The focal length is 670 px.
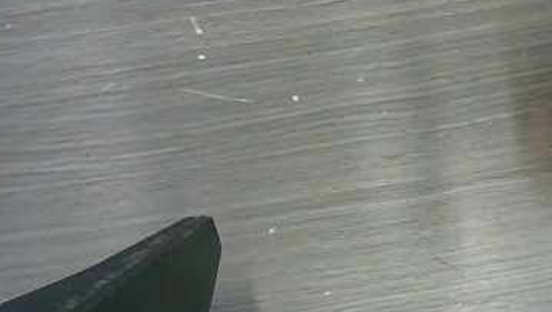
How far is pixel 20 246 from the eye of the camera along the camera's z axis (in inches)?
15.38

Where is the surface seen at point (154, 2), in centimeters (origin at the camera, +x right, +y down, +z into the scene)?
(-6.4, -8.4, 38.4)

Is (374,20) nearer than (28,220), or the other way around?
(374,20)

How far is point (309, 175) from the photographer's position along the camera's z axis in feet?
1.207

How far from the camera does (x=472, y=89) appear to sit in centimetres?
35.5

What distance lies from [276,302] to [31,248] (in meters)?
0.134

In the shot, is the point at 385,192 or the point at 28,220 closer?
the point at 385,192

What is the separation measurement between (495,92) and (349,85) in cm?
8.1

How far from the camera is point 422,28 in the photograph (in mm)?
361

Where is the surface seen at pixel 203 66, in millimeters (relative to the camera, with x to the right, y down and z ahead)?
(-37, -49, 379)

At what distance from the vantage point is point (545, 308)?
34.5cm

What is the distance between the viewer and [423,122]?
0.359 metres

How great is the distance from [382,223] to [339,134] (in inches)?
2.14

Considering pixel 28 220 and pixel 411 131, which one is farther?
pixel 28 220

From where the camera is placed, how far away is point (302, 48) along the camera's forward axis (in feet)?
1.217

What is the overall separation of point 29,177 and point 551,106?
0.286 m

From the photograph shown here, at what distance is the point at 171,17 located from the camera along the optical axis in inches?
15.07

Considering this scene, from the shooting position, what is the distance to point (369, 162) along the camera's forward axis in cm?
36.3

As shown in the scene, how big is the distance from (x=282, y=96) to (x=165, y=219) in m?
0.092

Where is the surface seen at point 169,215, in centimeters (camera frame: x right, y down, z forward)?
(-5.5, 3.2, 37.9)
